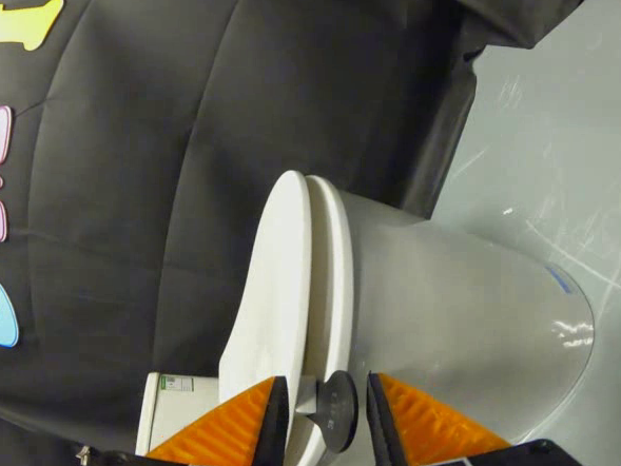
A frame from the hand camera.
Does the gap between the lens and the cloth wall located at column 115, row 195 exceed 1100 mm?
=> no
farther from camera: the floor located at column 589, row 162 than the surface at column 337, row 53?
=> no
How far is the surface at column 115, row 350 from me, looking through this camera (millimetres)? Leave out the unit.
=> 757
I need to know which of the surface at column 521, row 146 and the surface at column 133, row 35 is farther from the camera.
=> surface at column 133, row 35
